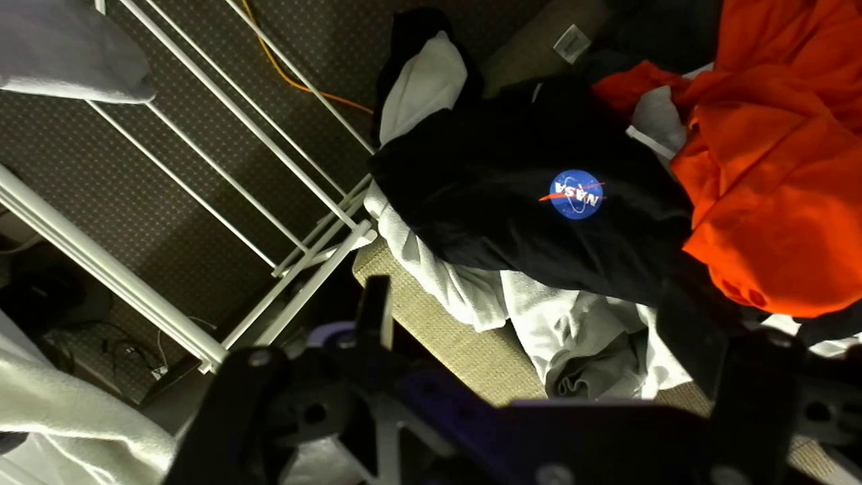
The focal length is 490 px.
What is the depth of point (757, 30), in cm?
58.2
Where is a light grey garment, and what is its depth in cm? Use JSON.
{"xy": [70, 58], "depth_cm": 57.7}
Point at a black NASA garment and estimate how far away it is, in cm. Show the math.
Position in the image: (522, 184)
Edge pixels: (391, 141), (690, 213)
Size in pixels = sqrt((690 - 391)^2 + (213 - 141)^2) = 308 px
Actual size ≈ 37.1 cm
Distance = focal length * actual size / size in pixels = 490 * 37.1 / 308 = 59.0 cm
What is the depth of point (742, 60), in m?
0.576
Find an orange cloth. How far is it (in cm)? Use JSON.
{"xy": [768, 162], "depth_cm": 49.0}
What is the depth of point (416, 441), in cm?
9.8
